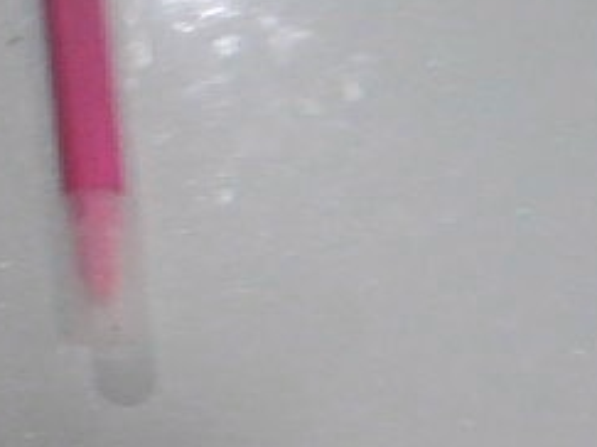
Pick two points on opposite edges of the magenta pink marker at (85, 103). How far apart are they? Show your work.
Actual span ≈ 1.4 cm
Edge pixels: (55, 107), (114, 100)
Span in pixels = √((114 - 55)² + (107 - 100)²) = 59 px
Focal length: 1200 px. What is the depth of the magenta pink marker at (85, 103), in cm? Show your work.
Depth = focal length · actual span / span in pixels = 1200 · 1.4 / 59 = 28.5 cm
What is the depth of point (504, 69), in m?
0.303
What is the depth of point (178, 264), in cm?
29.8
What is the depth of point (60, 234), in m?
0.300
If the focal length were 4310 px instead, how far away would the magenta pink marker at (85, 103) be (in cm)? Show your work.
Depth = focal length · actual span / span in pixels = 4310 · 1.4 / 59 = 102.3 cm
